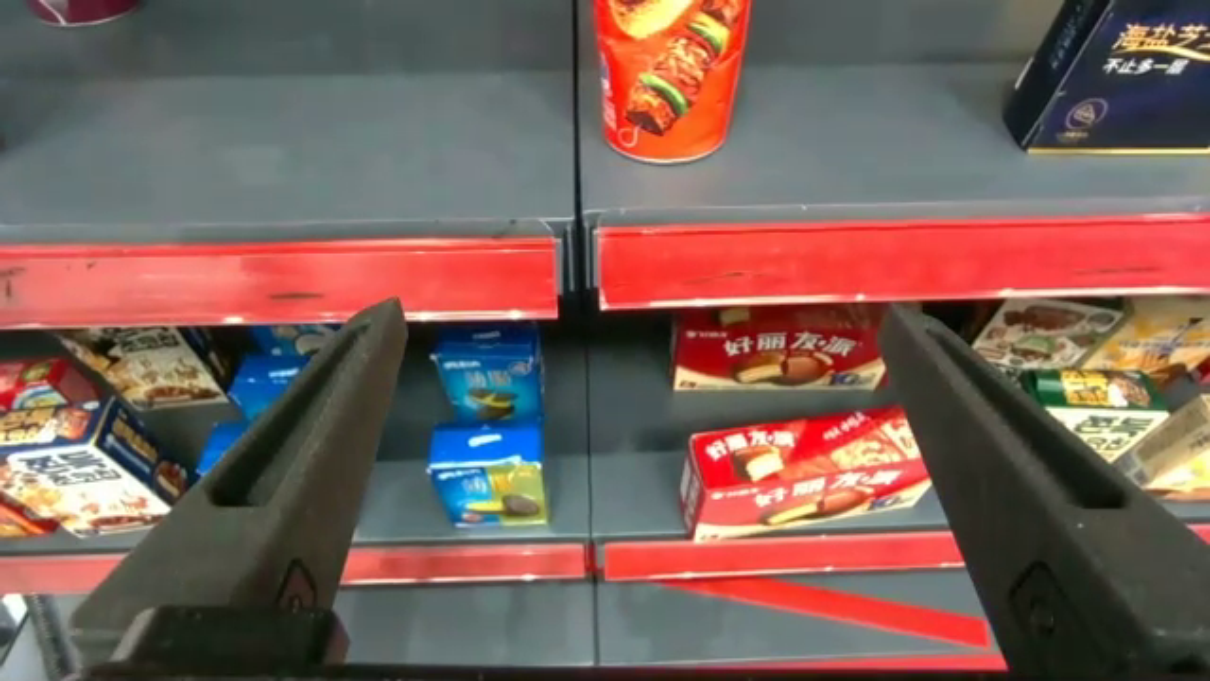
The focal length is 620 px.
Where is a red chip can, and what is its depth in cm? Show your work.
Pixel: (670, 40)
Edge pixels: (602, 81), (738, 81)
Size in the image = 738 - 602 = 136 px
Real size ≈ 6.5 cm
Depth = focal length * real size / size in the image = 620 * 6.5 / 136 = 29.6 cm
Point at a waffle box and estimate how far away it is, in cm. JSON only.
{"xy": [89, 473], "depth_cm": 54.5}
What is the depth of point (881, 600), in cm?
94.9
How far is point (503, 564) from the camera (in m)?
0.637
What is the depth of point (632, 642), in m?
0.938
